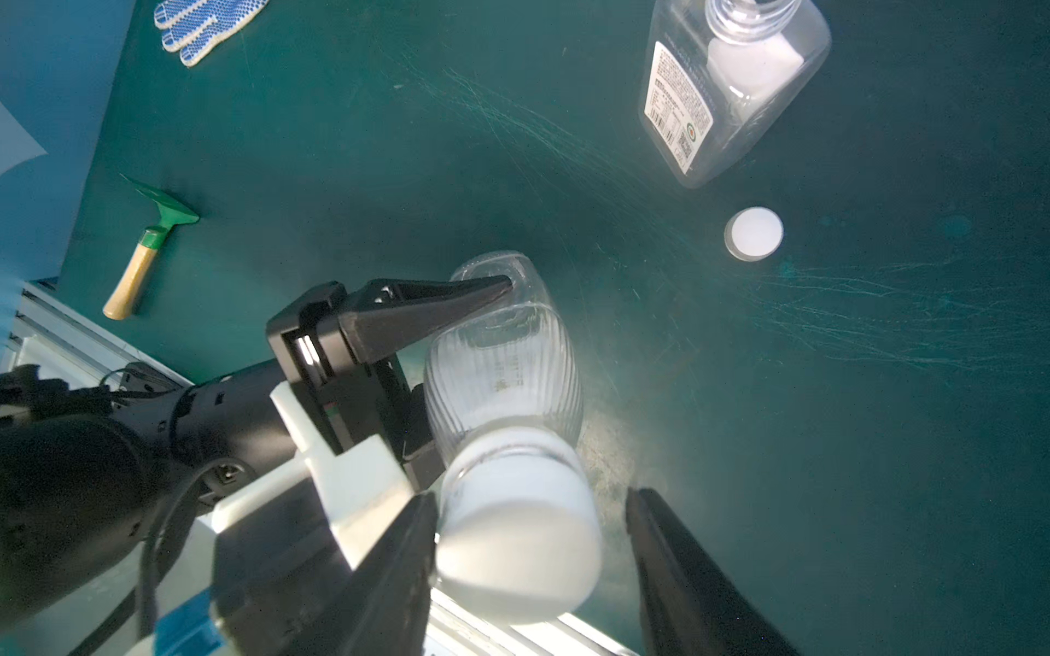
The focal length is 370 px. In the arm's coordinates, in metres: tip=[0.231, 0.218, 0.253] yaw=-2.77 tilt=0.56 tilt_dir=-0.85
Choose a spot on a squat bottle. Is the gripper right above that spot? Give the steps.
Squat bottle: at (733, 92)
Spot straight below the gripper: (545, 520)
Error right in the picture ≈ 0.080 m
Error up in the picture ≈ 0.160 m
Picture right, in the arm's axes = (cos(yaw), sin(yaw)) = (cos(-2.77), sin(-2.77)) = (-0.932, -0.363)
Picture up, in the arm's axes = (-sin(yaw), cos(yaw)) = (0.363, -0.932)
Move = error right × picture right + error up × picture up = 0.080 × (-0.932, -0.363) + 0.160 × (0.363, -0.932) = (-0.016, -0.178) m
Goal = tip + move = (0.231, 0.218) + (-0.016, -0.178) = (0.215, 0.040) m
Distance to move = √((-0.016)² + (-0.178)²) = 0.179 m
Lined up (within 0.02 m)? 0.179 ≥ 0.02, so no
